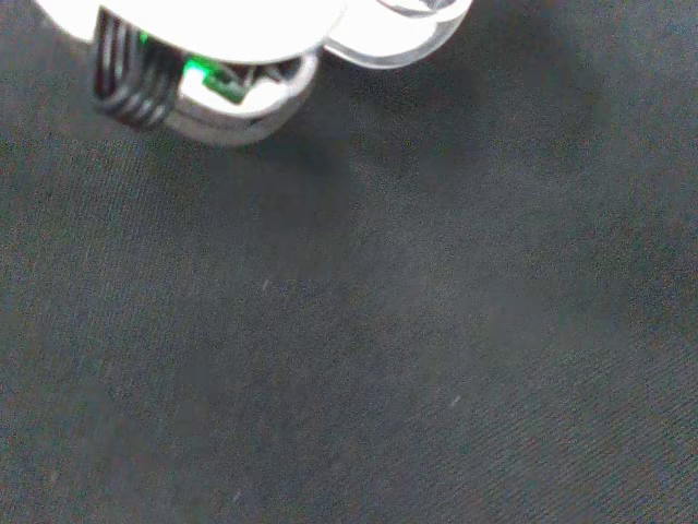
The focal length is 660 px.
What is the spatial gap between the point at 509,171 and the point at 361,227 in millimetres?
34

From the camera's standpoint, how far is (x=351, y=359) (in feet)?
0.380

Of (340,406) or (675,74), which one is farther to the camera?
(675,74)

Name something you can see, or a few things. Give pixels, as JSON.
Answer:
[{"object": "weighing funnel", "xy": [398, 44]}]

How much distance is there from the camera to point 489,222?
0.131 m

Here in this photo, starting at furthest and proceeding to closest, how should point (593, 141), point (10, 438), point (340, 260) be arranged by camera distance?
point (593, 141)
point (340, 260)
point (10, 438)

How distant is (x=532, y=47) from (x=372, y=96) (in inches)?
1.59

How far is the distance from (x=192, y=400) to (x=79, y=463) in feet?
0.062

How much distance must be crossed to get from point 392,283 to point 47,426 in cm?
6.1

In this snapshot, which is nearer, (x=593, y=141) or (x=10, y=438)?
(x=10, y=438)

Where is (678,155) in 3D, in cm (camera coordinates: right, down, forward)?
(7.0, -2.3, 14.5)

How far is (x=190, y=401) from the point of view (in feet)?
0.356

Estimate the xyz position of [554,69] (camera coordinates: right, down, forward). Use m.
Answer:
(0.045, -0.043, 0.148)

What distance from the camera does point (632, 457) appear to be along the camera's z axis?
0.118m

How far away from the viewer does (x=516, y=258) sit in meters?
0.129

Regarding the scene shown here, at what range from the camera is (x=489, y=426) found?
0.115 m

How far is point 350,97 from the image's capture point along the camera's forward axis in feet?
0.447

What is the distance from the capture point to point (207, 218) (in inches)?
4.76
